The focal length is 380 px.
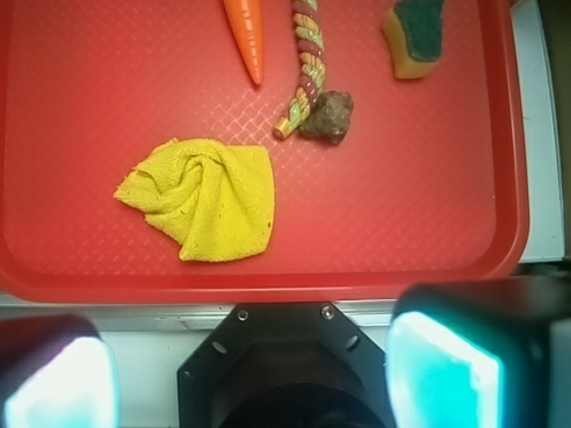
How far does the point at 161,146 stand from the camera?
0.27 metres

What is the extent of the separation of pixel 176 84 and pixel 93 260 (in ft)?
0.48

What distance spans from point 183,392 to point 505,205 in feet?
0.89

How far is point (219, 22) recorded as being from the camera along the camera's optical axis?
11.22 inches

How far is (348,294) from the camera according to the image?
0.28 m

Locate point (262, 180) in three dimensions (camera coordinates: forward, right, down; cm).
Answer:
(27.2, -1.6, -2.4)

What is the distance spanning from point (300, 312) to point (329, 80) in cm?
17.3

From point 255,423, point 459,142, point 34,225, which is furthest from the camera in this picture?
point 459,142

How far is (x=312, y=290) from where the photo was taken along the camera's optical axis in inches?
10.69

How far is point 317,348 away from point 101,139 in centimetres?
21.6

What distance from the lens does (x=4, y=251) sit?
0.850ft

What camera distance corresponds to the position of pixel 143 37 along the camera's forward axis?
0.914 ft

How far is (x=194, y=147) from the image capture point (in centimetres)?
26.4

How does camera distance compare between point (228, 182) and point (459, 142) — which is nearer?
point (228, 182)

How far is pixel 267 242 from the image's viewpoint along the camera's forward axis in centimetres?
27.3

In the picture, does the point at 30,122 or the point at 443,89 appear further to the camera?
the point at 443,89

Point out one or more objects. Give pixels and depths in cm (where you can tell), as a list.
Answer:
- red tray (77,271): 26.8 cm
- toy carrot (240,9): 26.8 cm
- green sponge (418,33): 26.9 cm
- braided rope (308,27)
- crumpled yellow cloth (206,200): 25.8 cm

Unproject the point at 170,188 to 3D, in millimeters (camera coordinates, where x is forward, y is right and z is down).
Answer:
(261, -80, -18)
